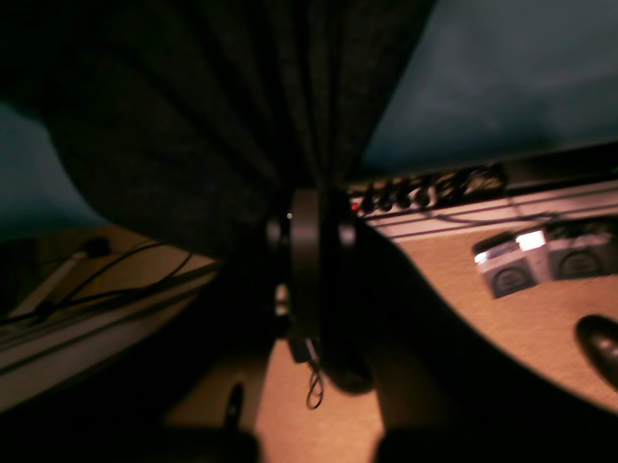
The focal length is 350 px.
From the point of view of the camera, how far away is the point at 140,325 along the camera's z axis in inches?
13.62

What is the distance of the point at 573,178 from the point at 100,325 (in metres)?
0.835

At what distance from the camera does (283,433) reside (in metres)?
1.065

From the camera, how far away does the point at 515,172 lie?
2.393ft

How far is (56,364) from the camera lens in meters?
0.277

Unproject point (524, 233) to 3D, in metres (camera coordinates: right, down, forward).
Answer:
(0.464, 0.005, 0.741)

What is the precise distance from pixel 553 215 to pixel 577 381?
379mm

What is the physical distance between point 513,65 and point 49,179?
0.698ft

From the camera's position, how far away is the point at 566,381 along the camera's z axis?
0.763 metres

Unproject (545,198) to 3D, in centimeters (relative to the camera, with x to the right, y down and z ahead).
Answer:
(49.1, -6.9, 71.1)

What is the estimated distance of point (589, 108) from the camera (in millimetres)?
99

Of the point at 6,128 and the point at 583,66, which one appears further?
the point at 6,128

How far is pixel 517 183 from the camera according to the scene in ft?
2.399

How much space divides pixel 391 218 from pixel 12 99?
0.734 metres

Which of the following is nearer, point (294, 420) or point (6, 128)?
point (6, 128)

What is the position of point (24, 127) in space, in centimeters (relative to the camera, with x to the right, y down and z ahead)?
(-14.2, -5.2, 18.1)

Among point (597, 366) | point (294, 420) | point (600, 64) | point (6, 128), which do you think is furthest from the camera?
point (294, 420)

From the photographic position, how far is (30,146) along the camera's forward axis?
18.4cm

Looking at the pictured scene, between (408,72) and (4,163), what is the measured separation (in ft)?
0.693

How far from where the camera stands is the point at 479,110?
0.109 m

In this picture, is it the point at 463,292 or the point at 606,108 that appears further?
the point at 463,292

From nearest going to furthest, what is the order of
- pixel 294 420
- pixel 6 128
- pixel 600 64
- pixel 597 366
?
pixel 600 64 → pixel 6 128 → pixel 597 366 → pixel 294 420

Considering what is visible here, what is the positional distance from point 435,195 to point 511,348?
1.299 feet
